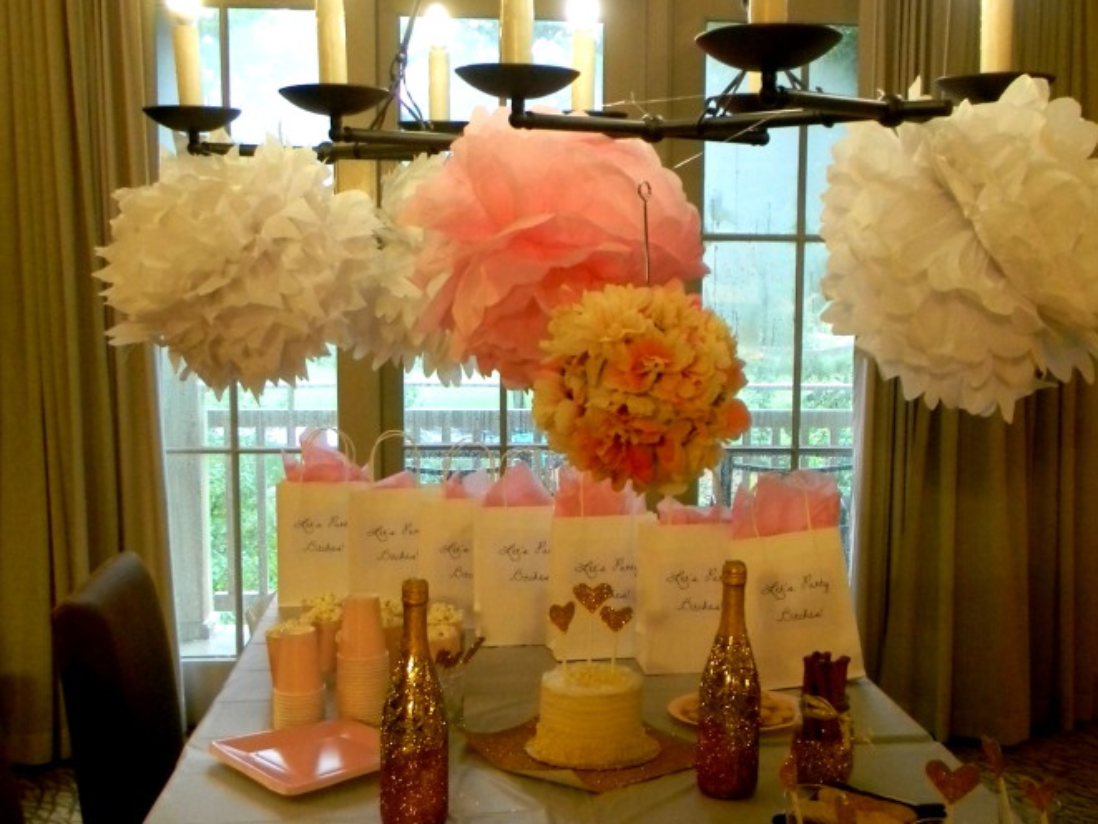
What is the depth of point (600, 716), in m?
1.960
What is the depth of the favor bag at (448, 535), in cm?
274.4
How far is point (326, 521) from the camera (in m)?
2.966
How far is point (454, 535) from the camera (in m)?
2.689
